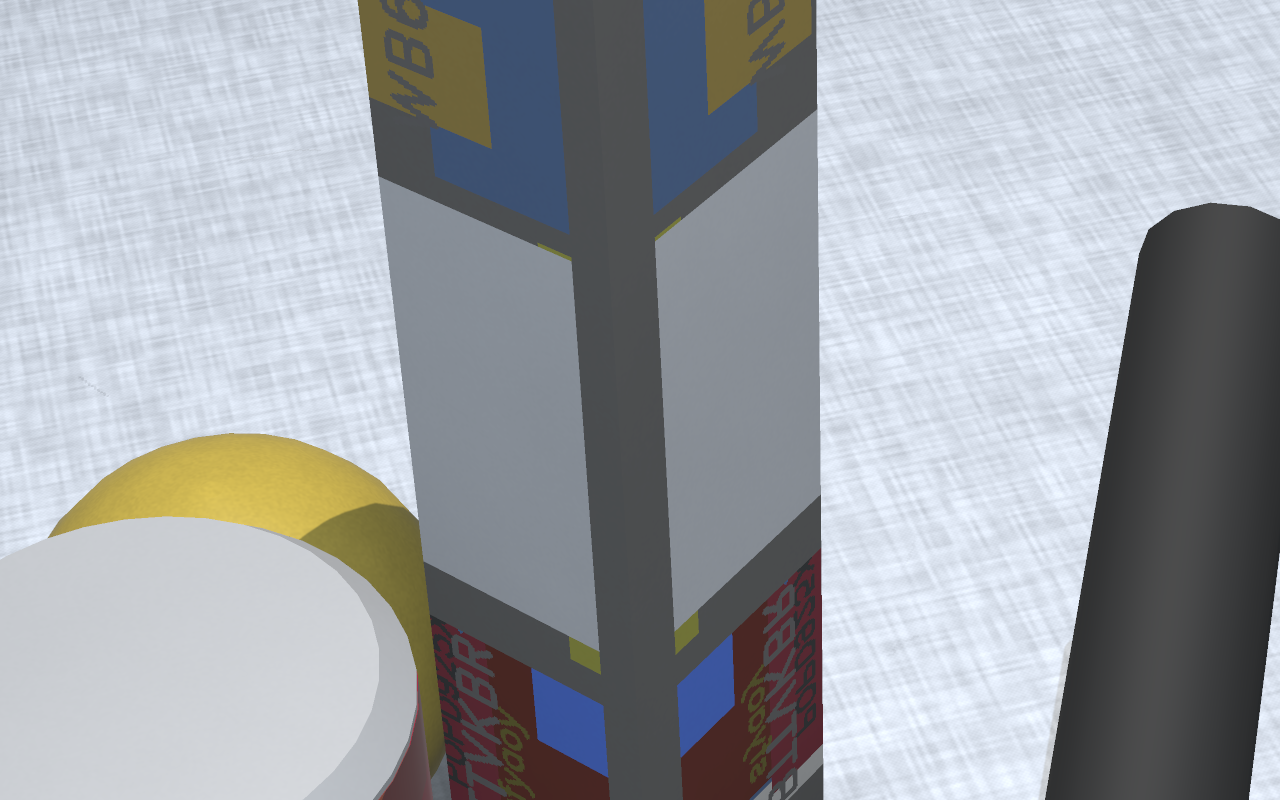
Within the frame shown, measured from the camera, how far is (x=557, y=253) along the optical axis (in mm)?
403

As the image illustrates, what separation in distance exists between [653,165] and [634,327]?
2.3 cm

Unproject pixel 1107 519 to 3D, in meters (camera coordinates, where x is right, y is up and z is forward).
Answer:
(0.054, -0.014, 0.370)

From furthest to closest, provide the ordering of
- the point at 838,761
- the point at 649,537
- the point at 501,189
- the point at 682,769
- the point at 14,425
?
the point at 14,425, the point at 838,761, the point at 682,769, the point at 649,537, the point at 501,189

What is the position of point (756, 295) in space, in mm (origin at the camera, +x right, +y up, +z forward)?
(16, 14, 431)

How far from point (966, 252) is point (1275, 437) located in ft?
0.836

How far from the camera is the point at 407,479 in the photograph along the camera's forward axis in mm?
583

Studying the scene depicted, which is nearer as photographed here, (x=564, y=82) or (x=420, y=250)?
(x=564, y=82)

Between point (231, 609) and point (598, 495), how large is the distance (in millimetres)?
64

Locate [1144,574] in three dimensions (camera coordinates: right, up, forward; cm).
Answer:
(5.7, -2.0, 36.0)

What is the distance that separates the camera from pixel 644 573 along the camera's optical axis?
435mm

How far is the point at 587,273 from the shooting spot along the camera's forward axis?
0.402 meters

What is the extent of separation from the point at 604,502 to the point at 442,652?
0.058 m

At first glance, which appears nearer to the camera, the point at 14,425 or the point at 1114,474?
the point at 1114,474

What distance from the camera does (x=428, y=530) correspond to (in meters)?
0.457

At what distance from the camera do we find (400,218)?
0.420 m

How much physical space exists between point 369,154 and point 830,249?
101 millimetres

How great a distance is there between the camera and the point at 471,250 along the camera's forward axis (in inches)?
16.31

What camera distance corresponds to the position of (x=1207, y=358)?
0.378 m

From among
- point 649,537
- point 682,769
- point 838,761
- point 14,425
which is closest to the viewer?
point 649,537

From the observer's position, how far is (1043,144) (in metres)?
0.655

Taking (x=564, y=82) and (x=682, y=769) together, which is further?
(x=682, y=769)

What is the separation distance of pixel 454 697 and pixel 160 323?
0.170 meters
